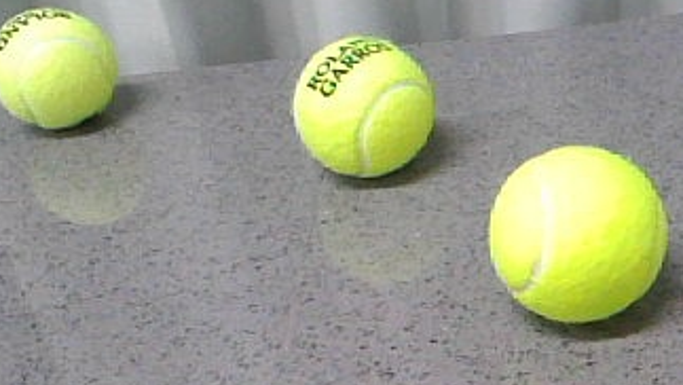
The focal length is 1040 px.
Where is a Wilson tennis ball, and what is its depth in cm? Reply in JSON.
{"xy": [362, 106], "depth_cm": 47.7}
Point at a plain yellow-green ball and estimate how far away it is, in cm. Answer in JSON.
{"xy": [580, 216], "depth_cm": 36.8}
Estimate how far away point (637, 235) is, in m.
0.372
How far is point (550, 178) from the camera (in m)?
0.376
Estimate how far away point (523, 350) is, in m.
0.392
